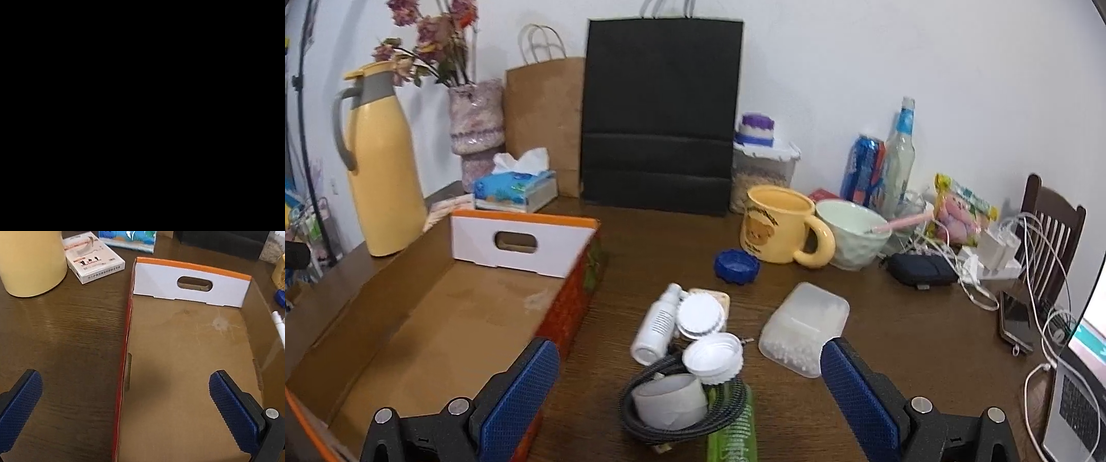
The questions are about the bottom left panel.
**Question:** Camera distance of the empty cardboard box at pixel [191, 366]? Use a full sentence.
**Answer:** From the viewpoint of this photo, the empty cardboard box at pixel [191, 366] is 28.5 centimeters away.

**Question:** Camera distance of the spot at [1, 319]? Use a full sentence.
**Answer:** From the viewpoint of this photo, the spot at [1, 319] is 28.3 centimeters away.

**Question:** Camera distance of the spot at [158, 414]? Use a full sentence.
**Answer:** From the viewpoint of this photo, the spot at [158, 414] is 24.5 centimeters away.

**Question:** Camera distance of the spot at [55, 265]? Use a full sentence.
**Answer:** From the viewpoint of this photo, the spot at [55, 265] is 30.8 centimeters away.

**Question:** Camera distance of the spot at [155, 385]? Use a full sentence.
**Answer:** From the viewpoint of this photo, the spot at [155, 385] is 26.5 centimeters away.

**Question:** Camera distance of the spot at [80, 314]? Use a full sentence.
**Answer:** From the viewpoint of this photo, the spot at [80, 314] is 31.0 centimeters away.

